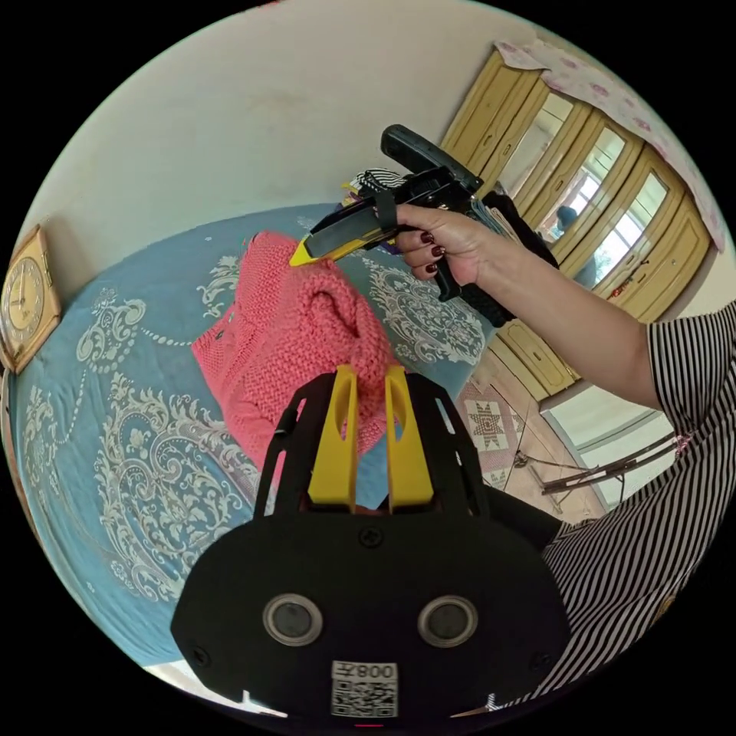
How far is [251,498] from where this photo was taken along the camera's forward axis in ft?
0.891

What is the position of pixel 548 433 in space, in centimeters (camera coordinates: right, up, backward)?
(154.3, -51.3, -146.0)

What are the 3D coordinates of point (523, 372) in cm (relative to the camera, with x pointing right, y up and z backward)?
(126.6, 1.2, -153.9)

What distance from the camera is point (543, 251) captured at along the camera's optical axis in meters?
0.530

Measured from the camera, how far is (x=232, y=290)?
0.455m

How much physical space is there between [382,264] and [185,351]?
0.654 m

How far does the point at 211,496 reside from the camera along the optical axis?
251 millimetres

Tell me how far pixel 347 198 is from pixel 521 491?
6.327 ft

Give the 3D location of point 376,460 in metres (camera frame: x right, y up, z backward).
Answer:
(0.009, -0.149, -0.359)

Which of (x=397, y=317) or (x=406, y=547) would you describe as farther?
(x=397, y=317)

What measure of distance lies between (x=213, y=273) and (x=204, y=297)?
9.7 cm

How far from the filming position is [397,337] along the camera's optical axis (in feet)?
1.775

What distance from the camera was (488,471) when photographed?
1085 mm

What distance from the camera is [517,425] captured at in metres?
1.351

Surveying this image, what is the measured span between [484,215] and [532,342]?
3.872ft

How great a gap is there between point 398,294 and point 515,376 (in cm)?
151.6

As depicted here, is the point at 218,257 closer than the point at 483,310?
Yes

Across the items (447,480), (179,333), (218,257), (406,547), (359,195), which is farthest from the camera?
(359,195)

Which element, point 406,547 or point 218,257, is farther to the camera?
point 218,257

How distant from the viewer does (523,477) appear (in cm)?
114.5

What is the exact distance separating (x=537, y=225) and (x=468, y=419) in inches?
52.19

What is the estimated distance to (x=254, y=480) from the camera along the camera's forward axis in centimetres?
28.9

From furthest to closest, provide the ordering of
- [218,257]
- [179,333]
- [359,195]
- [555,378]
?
1. [555,378]
2. [359,195]
3. [218,257]
4. [179,333]
